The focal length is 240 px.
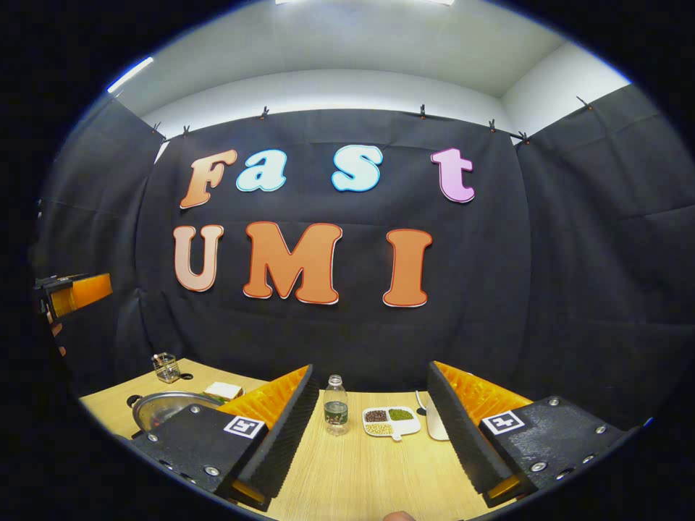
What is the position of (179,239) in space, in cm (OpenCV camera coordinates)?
(-70.7, -10.1, 77.4)

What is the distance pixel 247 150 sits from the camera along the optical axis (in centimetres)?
83.0

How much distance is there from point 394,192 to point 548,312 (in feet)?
2.60

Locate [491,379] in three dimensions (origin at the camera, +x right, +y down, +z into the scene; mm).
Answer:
(575, 552, 685)

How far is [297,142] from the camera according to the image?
849 millimetres

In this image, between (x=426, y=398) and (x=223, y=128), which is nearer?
(x=426, y=398)

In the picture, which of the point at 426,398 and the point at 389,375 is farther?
the point at 389,375

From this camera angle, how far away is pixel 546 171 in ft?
2.16

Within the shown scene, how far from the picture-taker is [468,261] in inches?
30.27

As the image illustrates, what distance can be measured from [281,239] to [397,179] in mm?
496

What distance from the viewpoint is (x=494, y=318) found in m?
0.72

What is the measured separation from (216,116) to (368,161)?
3.842 ft

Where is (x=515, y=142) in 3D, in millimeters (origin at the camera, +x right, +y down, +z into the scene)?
(850, -715, 815)

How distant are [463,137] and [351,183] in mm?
605

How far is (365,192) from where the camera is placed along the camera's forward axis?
81.6cm

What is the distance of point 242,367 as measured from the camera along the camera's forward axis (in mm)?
763

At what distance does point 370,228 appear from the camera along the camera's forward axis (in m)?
0.80

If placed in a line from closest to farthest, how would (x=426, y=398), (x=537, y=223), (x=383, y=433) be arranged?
(x=383, y=433), (x=426, y=398), (x=537, y=223)

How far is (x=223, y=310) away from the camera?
0.77 metres

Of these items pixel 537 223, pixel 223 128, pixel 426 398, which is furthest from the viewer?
pixel 223 128

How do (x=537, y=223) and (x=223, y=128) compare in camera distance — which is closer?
(x=537, y=223)

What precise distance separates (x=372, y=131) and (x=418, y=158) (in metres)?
0.25

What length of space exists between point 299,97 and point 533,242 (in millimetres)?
1590
